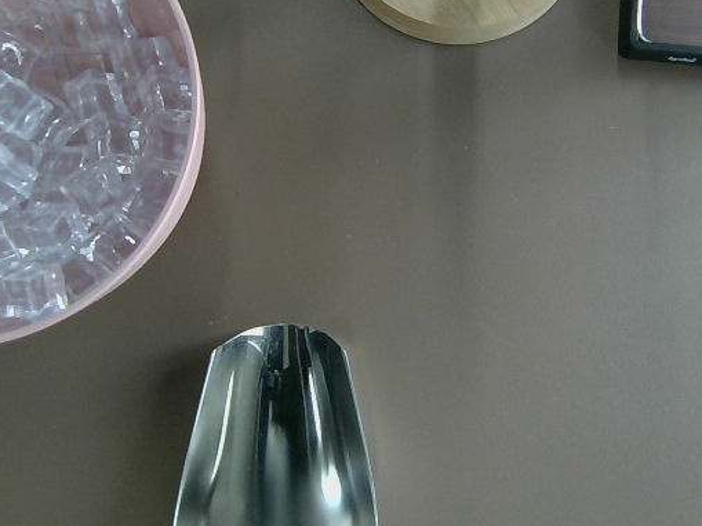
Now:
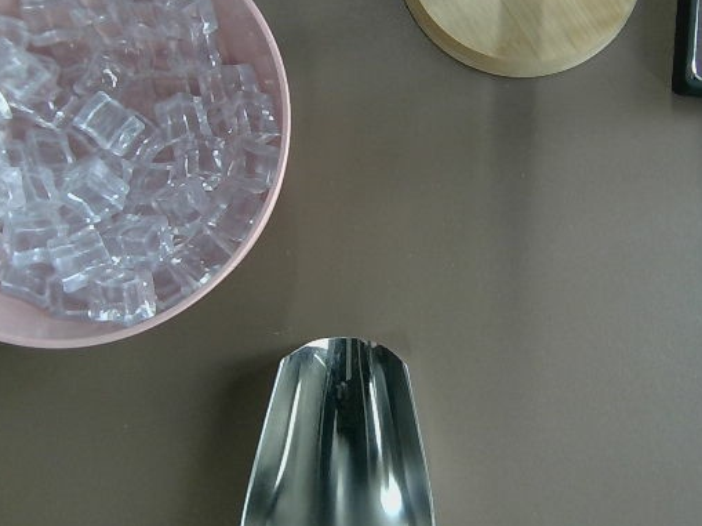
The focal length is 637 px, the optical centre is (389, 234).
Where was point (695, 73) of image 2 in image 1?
[641, 35]
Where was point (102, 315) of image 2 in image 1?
[9, 311]
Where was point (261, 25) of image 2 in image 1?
out of view
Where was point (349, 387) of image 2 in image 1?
[285, 375]
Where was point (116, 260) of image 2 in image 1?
[24, 252]
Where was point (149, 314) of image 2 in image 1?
[61, 308]
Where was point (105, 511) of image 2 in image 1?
[36, 515]
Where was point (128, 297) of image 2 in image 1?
[32, 291]
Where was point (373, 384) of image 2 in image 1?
[312, 372]
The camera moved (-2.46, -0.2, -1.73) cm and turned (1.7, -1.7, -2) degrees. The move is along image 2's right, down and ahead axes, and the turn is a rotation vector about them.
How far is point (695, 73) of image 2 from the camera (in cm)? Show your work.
Match in image 1: (641, 35)
Lens distortion: small
Without the rotation = (641, 35) rotated by (-1.7, 1.7, 2) degrees = (667, 62)
Parallax in x = 667 - 695 = -28 px
Pixels from centre = 667 - 389 = 278 px
Depth = (focal length * move right - pixels from centre * move ahead) / parallax = (637 * (-2.46) - 278 * (-1.73)) / (-28) = (-1567.02 - (-480.94)) / (-28) = -1086.08 / (-28) = 38.8 cm
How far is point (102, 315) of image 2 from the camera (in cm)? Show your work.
Match in image 1: (9, 311)
Lens distortion: small
Without the rotation = (9, 311) rotated by (-1.7, 1.7, 2) degrees = (30, 316)
Parallax in x = 30 - 102 = -72 px
Pixels from centre = 30 - 389 = -359 px
Depth = (focal length * move right - pixels from centre * move ahead) / parallax = (637 * (-2.46) - (-359) * (-1.73)) / (-72) = (-1567.02 - 621.07) / (-72) = -2188.09 / (-72) = 30.4 cm
